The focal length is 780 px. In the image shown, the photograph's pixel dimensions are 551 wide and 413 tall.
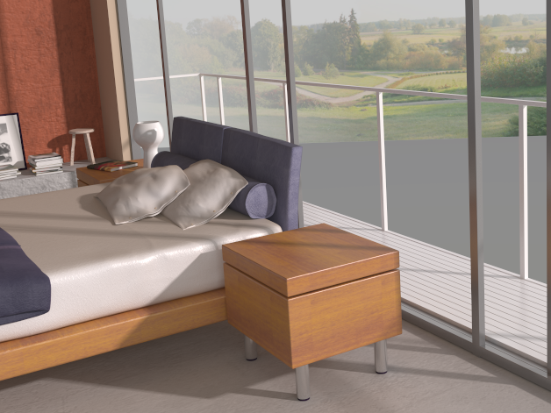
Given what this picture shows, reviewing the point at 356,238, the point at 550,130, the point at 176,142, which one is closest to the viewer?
the point at 550,130

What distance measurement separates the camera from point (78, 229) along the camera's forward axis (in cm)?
413

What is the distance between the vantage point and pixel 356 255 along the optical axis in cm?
335

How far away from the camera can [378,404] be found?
10.6ft

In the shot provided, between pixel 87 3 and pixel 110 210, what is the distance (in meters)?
4.18

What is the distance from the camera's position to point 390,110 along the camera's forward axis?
2385cm

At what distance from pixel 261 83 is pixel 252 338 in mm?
21400

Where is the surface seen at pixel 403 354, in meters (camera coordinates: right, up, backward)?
(0.60, -0.70, -3.68)

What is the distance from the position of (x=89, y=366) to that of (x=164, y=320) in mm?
494

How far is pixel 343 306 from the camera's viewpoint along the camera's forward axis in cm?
328

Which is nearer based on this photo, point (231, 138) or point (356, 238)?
point (356, 238)

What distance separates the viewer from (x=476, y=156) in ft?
11.0

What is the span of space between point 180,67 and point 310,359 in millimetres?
22409

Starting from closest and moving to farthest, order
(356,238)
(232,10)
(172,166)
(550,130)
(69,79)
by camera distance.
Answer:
1. (550,130)
2. (356,238)
3. (172,166)
4. (69,79)
5. (232,10)

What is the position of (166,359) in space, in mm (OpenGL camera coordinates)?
(-521, -732, -3856)

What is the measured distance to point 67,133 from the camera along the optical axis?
7988 millimetres

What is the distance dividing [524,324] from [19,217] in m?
2.78

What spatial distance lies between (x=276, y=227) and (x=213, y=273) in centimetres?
40

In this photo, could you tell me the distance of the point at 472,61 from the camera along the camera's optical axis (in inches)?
128

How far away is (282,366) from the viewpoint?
12.0 feet

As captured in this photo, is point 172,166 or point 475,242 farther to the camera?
point 172,166

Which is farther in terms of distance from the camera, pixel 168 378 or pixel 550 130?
pixel 168 378

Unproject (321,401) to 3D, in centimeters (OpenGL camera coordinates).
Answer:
(20, -81, -331)
